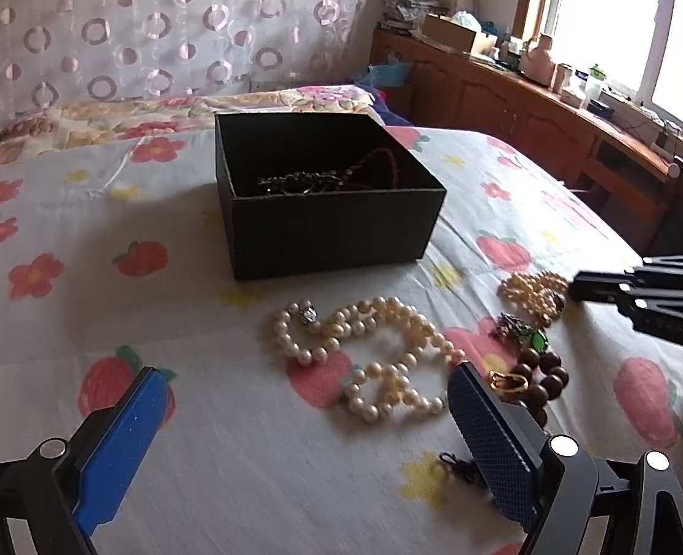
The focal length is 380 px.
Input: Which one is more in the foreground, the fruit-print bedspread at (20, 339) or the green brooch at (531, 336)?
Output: fruit-print bedspread
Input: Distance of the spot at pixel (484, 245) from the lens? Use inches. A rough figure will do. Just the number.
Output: 11
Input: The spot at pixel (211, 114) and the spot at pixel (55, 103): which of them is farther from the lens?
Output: spot at pixel (55, 103)
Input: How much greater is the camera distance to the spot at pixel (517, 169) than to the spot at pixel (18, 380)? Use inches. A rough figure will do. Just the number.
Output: 12
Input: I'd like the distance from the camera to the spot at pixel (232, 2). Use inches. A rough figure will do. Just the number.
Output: 60
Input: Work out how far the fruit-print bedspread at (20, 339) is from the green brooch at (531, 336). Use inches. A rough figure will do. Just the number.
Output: 12
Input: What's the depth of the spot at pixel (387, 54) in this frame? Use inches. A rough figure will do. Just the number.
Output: 76
